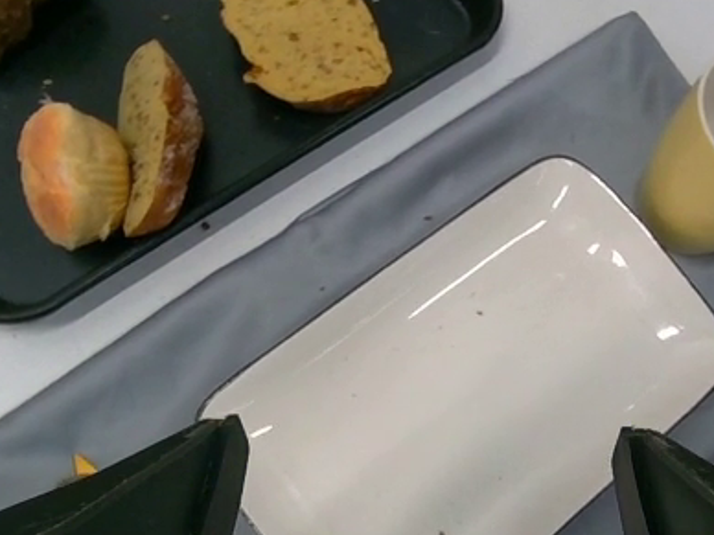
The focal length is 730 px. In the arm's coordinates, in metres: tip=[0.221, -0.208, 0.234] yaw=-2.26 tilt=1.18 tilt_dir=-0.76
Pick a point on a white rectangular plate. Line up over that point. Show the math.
White rectangular plate: at (473, 374)
Going straight down, the gripper lands at: (369, 520)
Offset right in the image ≈ 0.051 m
Offset up in the image ≈ 0.075 m
Image right, in the arm's axes = (cos(yaw), sin(yaw)) = (cos(-2.26), sin(-2.26)) = (-0.636, -0.772)
Image up, in the arm's axes = (-sin(yaw), cos(yaw)) = (0.772, -0.636)
Move = offset right × image right + offset up × image up = 0.051 × (-0.636, -0.772) + 0.075 × (0.772, -0.636) = (0.025, -0.087) m
Target = tip + move = (0.221, -0.208) + (0.025, -0.087) = (0.246, -0.295) m
Distance to move = √(0.025² + (-0.087)²) = 0.091 m
Lined up already (within 0.02 m)? 0.091 ≥ 0.02, so no
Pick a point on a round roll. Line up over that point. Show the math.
Round roll: at (72, 171)
Going straight down, the gripper lands at: (369, 520)
Offset right in the image ≈ -0.142 m
Offset up in the image ≈ 0.145 m
Image right, in the arm's axes = (cos(yaw), sin(yaw)) = (cos(-2.26), sin(-2.26)) = (-0.636, -0.772)
Image up, in the arm's axes = (-sin(yaw), cos(yaw)) = (0.772, -0.636)
Move = offset right × image right + offset up × image up = -0.142 × (-0.636, -0.772) + 0.145 × (0.772, -0.636) = (0.202, 0.017) m
Target = tip + move = (0.221, -0.208) + (0.202, 0.017) = (0.423, -0.191) m
Distance to move = √(0.202² + 0.017²) = 0.203 m
Lined up already (within 0.02 m)? 0.203 ≥ 0.02, so no
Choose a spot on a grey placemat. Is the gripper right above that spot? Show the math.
Grey placemat: at (547, 116)
Going straight down, the gripper lands at: (369, 520)
Offset right in the image ≈ 0.093 m
Offset up in the image ≈ 0.233 m
Image right, in the arm's axes = (cos(yaw), sin(yaw)) = (cos(-2.26), sin(-2.26)) = (-0.636, -0.772)
Image up, in the arm's axes = (-sin(yaw), cos(yaw)) = (0.772, -0.636)
Move = offset right × image right + offset up × image up = 0.093 × (-0.636, -0.772) + 0.233 × (0.772, -0.636) = (0.121, -0.220) m
Target = tip + move = (0.221, -0.208) + (0.121, -0.220) = (0.342, -0.428) m
Distance to move = √(0.121² + (-0.220)²) = 0.251 m
Lined up (within 0.02 m)? 0.251 ≥ 0.02, so no
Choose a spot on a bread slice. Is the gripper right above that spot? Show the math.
Bread slice: at (304, 19)
Going straight down, the gripper lands at: (369, 520)
Offset right in the image ≈ -0.048 m
Offset up in the image ≈ 0.267 m
Image right, in the arm's axes = (cos(yaw), sin(yaw)) = (cos(-2.26), sin(-2.26)) = (-0.636, -0.772)
Image up, in the arm's axes = (-sin(yaw), cos(yaw)) = (0.772, -0.636)
Move = offset right × image right + offset up × image up = -0.048 × (-0.636, -0.772) + 0.267 × (0.772, -0.636) = (0.237, -0.133) m
Target = tip + move = (0.221, -0.208) + (0.237, -0.133) = (0.458, -0.341) m
Distance to move = √(0.237² + (-0.133)²) = 0.272 m
Lined up (within 0.02 m)? 0.272 ≥ 0.02, so no
